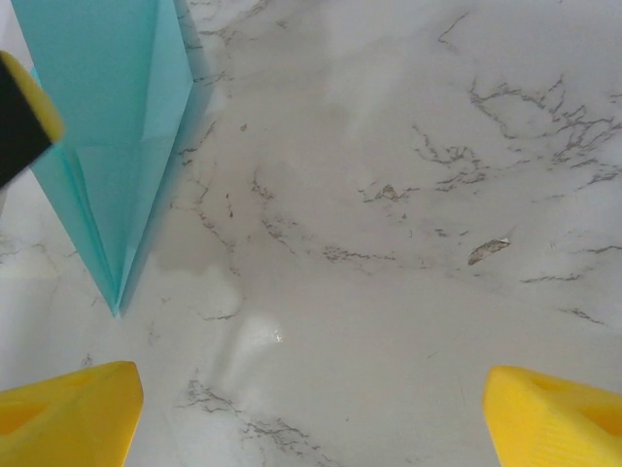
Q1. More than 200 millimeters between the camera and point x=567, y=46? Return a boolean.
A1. false

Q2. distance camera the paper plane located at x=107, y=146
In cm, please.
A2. 22.0 centimeters

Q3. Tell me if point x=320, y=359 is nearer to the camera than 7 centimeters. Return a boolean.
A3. false

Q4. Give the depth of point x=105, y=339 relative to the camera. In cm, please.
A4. 21.8 centimeters

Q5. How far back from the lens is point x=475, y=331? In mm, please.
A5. 132 millimeters

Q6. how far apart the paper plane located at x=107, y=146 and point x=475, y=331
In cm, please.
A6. 21.4 centimeters

